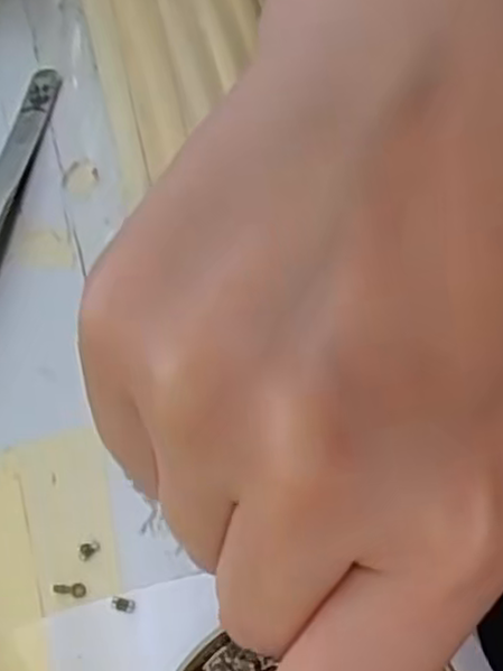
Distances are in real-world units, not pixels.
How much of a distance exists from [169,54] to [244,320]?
0.695ft

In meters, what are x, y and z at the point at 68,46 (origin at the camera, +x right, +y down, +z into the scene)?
(-0.061, -0.095, 0.308)

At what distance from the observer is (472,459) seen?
9.5 cm

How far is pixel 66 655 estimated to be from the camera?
19.9 cm

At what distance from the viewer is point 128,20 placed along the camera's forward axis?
304mm

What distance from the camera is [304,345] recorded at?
3.94 inches

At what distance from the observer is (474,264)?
0.104m

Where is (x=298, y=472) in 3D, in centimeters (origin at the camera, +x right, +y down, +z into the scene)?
(0.6, 1.7, 9.6)

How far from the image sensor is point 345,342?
99 millimetres

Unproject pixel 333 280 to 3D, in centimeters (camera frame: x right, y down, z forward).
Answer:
(1.1, -0.6, 10.5)

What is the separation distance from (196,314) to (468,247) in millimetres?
37

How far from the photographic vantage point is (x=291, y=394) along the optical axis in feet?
0.320

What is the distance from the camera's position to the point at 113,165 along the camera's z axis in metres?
0.279

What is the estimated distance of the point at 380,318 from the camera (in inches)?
3.97
